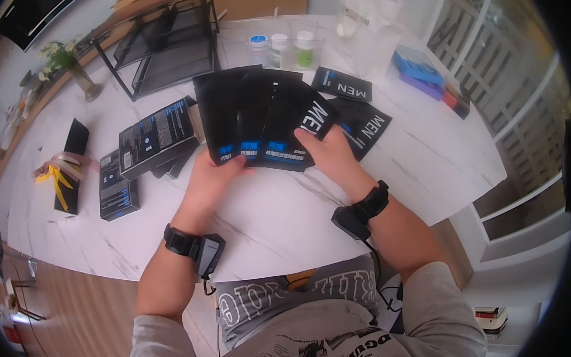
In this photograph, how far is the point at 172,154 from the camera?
12.51 inches

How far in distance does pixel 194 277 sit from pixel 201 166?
19.3 cm

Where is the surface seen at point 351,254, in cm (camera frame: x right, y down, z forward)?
(12.3, 14.0, 34.7)

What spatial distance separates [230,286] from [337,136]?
19.65 inches

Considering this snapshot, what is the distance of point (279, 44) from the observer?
43.0 centimetres

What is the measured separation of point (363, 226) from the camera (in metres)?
0.312

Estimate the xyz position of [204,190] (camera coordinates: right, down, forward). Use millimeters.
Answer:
(-118, 19, 283)

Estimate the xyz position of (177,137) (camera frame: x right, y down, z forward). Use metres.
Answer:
(-0.186, -0.070, 0.313)

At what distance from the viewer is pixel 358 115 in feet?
1.489

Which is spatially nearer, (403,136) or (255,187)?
(255,187)

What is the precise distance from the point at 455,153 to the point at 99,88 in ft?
4.189

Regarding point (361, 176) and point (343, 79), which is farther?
point (343, 79)

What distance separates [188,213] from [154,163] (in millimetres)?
125

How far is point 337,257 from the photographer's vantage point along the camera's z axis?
0.346 meters

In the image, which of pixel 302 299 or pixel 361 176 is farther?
pixel 302 299

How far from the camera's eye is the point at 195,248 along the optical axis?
28.5 centimetres

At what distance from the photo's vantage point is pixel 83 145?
0.407m

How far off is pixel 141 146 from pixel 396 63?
0.752m

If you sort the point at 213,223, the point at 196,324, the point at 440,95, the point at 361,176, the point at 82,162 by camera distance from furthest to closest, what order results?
the point at 196,324
the point at 440,95
the point at 82,162
the point at 213,223
the point at 361,176

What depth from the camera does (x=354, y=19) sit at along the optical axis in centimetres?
39.4

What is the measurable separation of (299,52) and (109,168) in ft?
1.843

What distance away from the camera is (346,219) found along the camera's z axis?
12.17 inches

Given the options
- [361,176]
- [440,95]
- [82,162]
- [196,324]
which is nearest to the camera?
[361,176]
